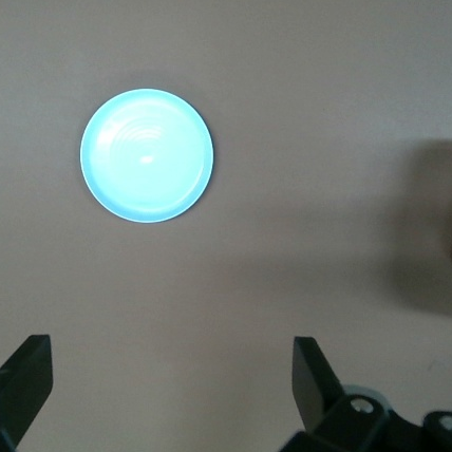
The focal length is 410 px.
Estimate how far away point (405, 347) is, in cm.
61.5
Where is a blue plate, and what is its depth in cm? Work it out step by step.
Position in the image: (146, 152)
Edges: (146, 89), (146, 222)
Span in the image = 222 − 89 = 133 px
Real span ≈ 18.6 cm
Distance = focal length × real span ÷ span in the image = 410 × 18.6 ÷ 133 = 57.3 cm
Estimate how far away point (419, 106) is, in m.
0.577
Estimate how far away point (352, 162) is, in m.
0.587
